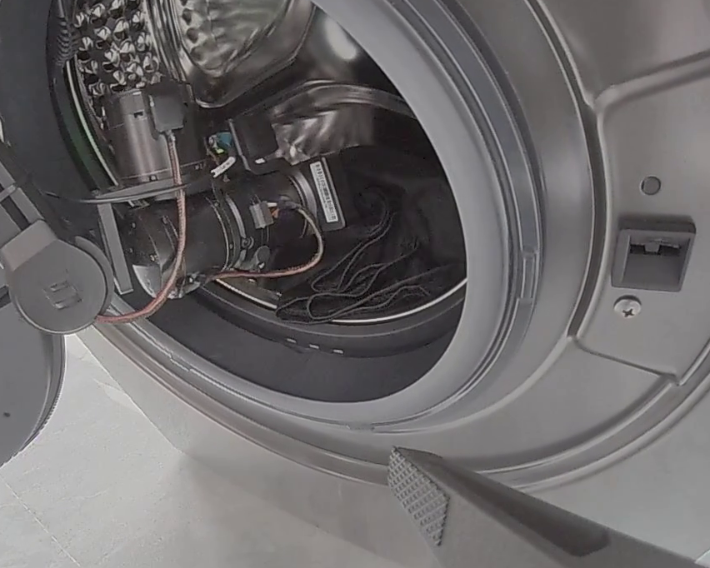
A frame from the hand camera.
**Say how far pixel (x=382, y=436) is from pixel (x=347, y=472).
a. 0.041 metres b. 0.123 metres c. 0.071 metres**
c

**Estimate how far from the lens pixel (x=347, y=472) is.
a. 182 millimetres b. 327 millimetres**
b

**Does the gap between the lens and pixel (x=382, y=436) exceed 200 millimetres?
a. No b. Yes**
b

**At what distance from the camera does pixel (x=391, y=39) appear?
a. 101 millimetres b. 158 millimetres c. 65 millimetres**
a

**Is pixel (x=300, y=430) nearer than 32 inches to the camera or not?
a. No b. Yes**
b

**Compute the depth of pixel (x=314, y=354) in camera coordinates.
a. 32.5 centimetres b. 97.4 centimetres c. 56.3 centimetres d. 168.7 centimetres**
a

